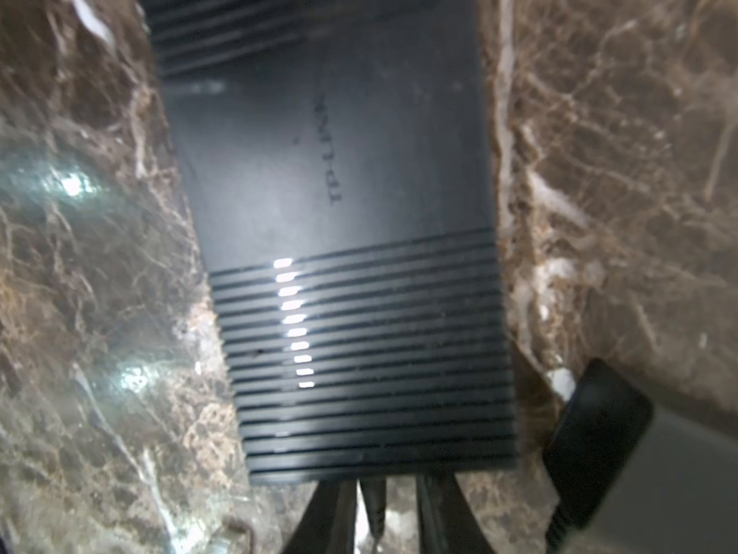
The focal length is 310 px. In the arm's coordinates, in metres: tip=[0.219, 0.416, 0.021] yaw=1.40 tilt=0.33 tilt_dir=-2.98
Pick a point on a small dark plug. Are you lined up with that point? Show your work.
Small dark plug: at (374, 503)
Spot straight below the gripper: (384, 451)
Gap right in the image: about -0.001 m
Gap up in the image: about -0.005 m
Image right, in the arm's axes = (cos(yaw), sin(yaw)) = (cos(1.40), sin(1.40)) = (0.170, 0.985)
Image up, in the arm's axes = (-sin(yaw), cos(yaw)) = (-0.985, 0.170)
Move = gap right * image right + gap up * image up = -0.001 * (0.170, 0.985) + (-0.005) * (-0.985, 0.170) = (0.005, -0.002) m
Goal = tip + move = (0.219, 0.416) + (0.005, -0.002) = (0.224, 0.414) m
Distance to move = sqrt(0.005^2 + (-0.002)^2) = 0.005 m
Lined up (within 0.02 m)? 0.005 < 0.02, so yes
